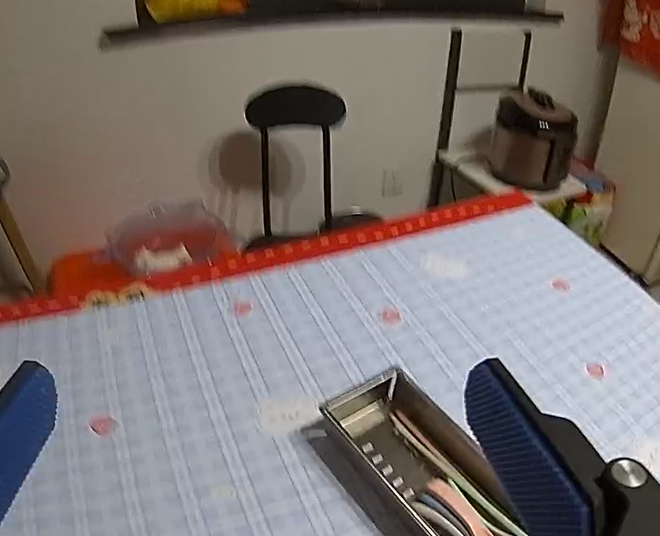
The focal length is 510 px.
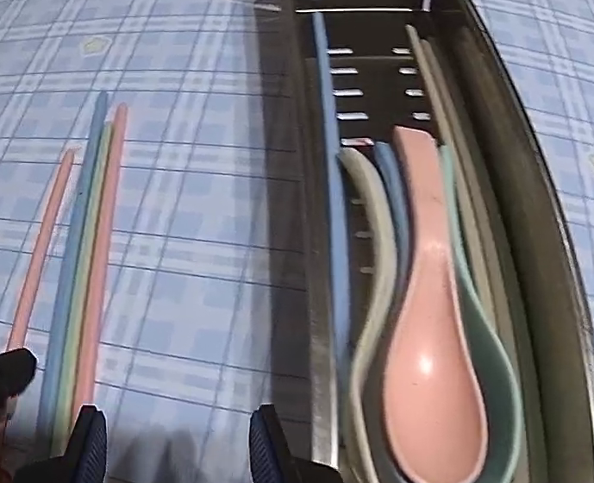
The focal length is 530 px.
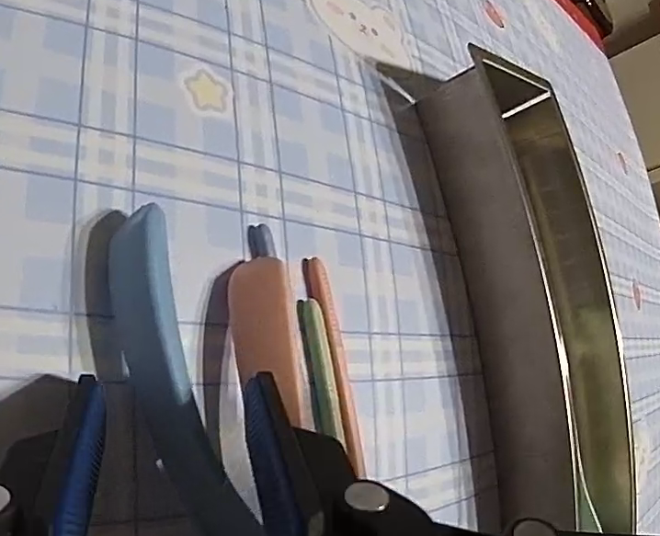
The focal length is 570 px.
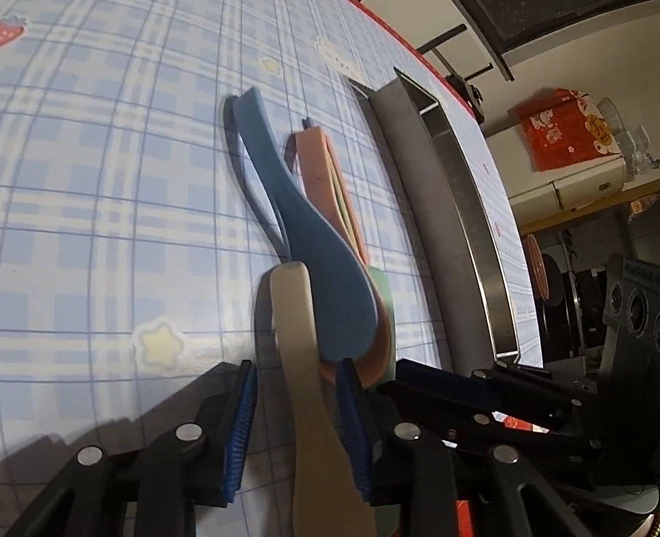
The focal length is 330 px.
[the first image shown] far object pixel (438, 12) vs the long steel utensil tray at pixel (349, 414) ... pixel (438, 12)
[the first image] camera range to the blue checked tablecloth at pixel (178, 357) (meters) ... 0.56
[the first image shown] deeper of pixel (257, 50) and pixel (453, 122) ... pixel (453, 122)
